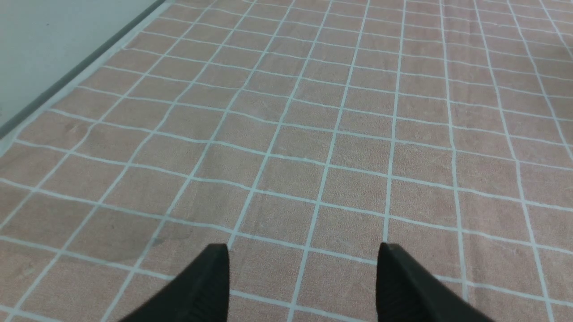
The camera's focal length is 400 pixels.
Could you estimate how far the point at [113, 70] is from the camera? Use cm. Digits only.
40.0

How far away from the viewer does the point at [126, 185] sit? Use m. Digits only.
0.289

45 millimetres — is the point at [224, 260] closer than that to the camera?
no

